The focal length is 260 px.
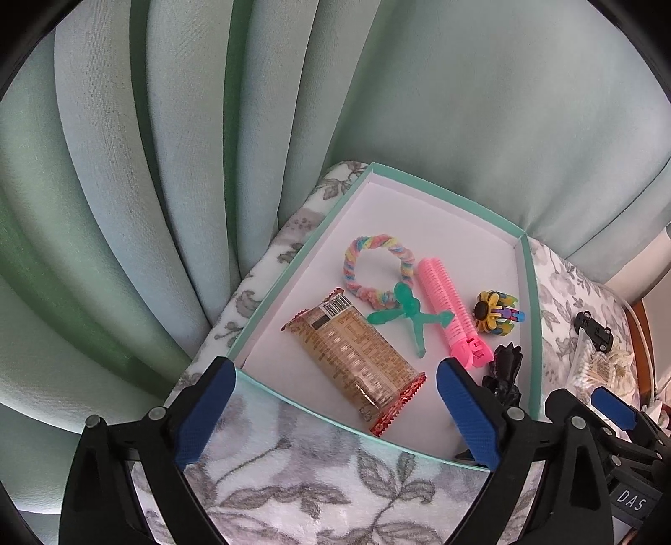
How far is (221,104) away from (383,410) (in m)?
0.208

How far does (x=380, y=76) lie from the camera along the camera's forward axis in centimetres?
22.8

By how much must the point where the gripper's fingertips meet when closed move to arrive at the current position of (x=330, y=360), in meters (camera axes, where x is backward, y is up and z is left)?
(-0.035, -0.013, 0.002)

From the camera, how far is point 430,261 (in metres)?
0.225

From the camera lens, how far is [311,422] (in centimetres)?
15.8

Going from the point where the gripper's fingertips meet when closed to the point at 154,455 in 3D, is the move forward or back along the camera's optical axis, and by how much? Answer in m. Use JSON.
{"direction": "back", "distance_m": 0.086}

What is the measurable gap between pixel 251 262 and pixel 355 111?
0.239 metres

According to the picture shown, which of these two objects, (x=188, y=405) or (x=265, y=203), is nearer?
(x=188, y=405)

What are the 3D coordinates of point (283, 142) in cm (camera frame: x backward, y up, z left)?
(-16.7, 10.8, 3.8)

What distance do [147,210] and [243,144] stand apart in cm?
8.2

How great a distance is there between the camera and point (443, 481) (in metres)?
0.136

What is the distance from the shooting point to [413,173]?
0.324 meters

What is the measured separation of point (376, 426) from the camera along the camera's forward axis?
5.85 inches

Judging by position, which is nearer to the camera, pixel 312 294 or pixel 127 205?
pixel 127 205

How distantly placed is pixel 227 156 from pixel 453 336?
216 mm

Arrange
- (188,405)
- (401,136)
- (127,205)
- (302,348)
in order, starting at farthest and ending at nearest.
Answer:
(401,136) → (302,348) → (127,205) → (188,405)

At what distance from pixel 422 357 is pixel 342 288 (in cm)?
9.0

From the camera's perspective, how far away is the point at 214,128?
11.0 cm

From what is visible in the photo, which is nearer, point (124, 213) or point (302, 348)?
point (124, 213)

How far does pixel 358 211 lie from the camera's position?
0.952 ft

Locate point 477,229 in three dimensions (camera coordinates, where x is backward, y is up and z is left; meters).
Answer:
(-0.302, 0.079, -0.191)

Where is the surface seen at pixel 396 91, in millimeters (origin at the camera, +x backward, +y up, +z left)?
(-236, 237, -75)

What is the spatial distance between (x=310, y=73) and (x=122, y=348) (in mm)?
280

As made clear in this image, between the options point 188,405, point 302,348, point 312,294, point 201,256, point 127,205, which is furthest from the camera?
point 312,294

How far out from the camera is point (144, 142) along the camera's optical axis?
90 mm

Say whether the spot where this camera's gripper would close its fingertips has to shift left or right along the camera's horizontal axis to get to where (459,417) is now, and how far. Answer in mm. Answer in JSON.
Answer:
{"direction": "right", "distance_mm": 49}

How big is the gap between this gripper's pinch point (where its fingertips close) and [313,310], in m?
0.053
